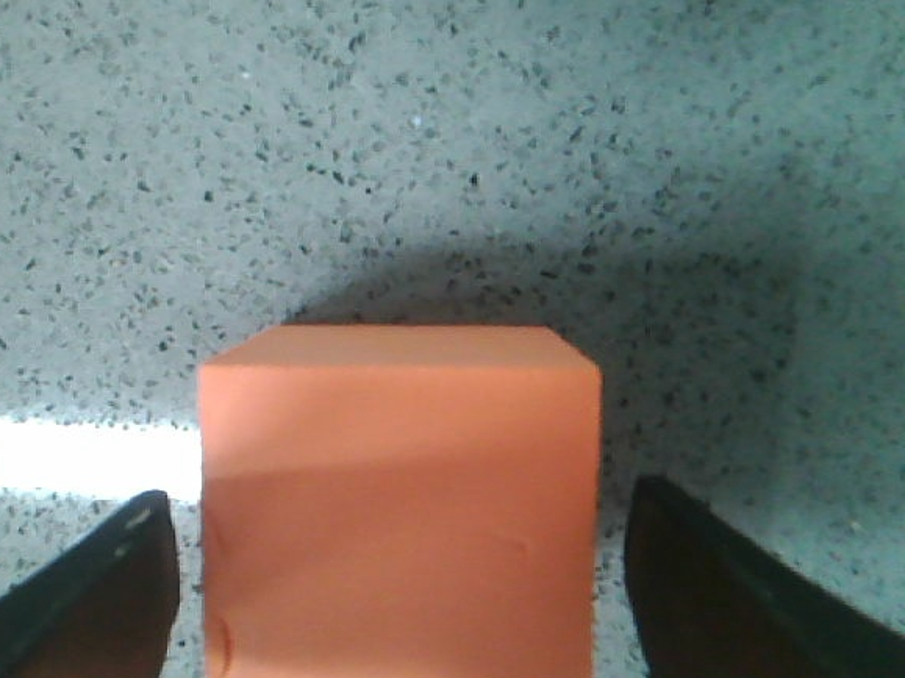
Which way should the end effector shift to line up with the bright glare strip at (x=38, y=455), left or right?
Left, that's it.
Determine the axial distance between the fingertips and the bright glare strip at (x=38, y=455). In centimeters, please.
6.2 centimeters ahead.
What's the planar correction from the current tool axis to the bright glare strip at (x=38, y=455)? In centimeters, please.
It's 8.8 centimeters left and 2.0 centimeters down.
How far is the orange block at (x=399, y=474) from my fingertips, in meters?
Distance is 0.011 meters.
